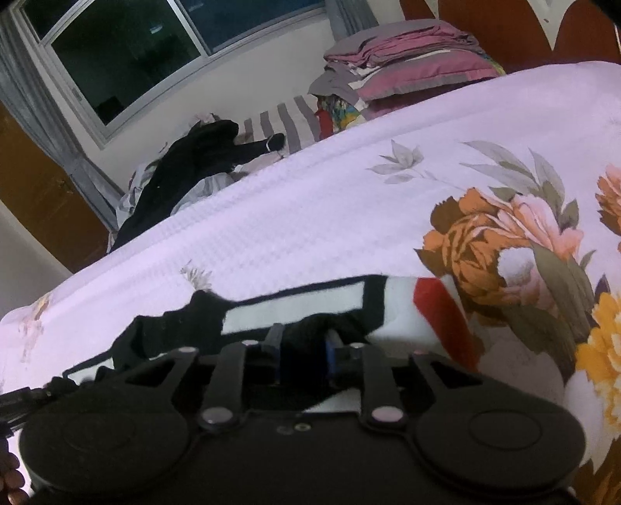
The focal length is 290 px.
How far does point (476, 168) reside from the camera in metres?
0.211

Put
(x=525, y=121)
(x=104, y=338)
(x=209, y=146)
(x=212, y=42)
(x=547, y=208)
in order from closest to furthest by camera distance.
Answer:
(x=547, y=208), (x=525, y=121), (x=104, y=338), (x=209, y=146), (x=212, y=42)

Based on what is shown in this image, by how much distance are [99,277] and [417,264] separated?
17.97 inches

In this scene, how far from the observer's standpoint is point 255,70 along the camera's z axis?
1.343m

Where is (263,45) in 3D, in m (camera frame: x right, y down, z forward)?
(-0.219, -1.200, 1.254)

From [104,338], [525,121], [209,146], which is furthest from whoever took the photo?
[209,146]

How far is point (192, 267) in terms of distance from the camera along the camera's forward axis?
291 mm

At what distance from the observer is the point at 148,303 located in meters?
0.288

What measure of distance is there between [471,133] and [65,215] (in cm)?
243.0

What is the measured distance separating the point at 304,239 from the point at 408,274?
0.319 ft

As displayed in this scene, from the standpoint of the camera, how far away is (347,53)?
71.2 centimetres

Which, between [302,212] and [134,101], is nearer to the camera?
[302,212]

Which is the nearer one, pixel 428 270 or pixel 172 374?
pixel 172 374

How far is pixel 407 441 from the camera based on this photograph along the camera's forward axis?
4.7cm

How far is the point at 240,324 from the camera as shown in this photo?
0.212 meters

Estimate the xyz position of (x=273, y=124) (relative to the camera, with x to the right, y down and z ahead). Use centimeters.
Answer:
(-14.3, -66.1, 127.0)

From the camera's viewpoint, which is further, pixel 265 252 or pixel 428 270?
pixel 265 252

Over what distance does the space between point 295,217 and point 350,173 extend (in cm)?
7.2

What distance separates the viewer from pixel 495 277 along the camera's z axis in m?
0.155

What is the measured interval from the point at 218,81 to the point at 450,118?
153.3cm

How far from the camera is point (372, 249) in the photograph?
0.212 m

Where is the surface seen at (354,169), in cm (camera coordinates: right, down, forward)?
(5.2, -9.4, 27.8)

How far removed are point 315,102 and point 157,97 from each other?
0.954 m
